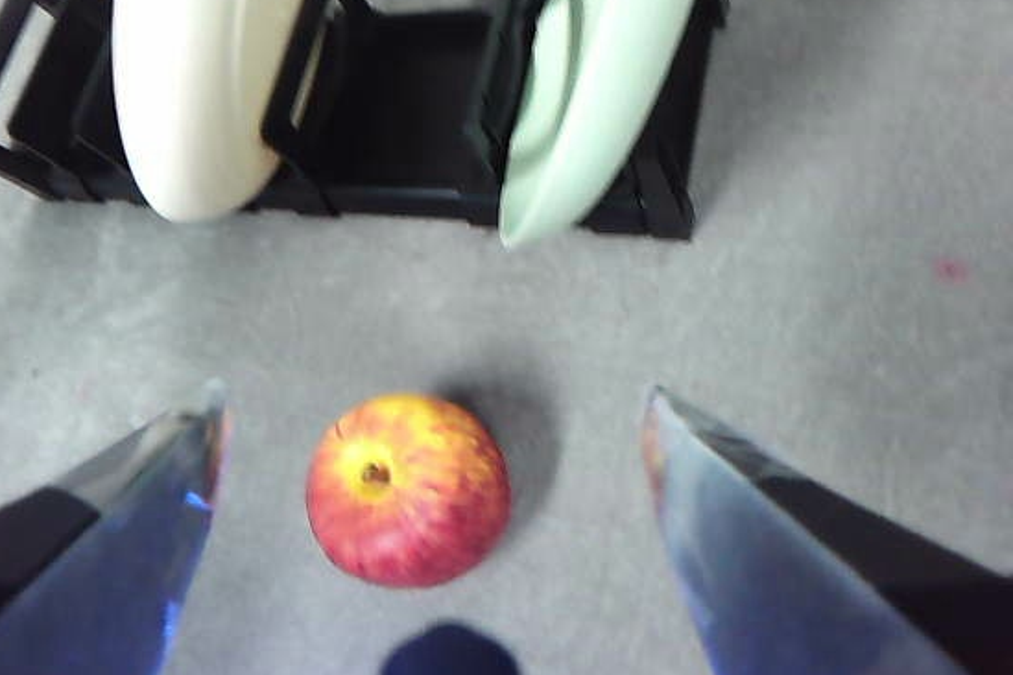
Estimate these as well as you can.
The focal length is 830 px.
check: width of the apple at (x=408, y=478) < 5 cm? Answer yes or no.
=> no
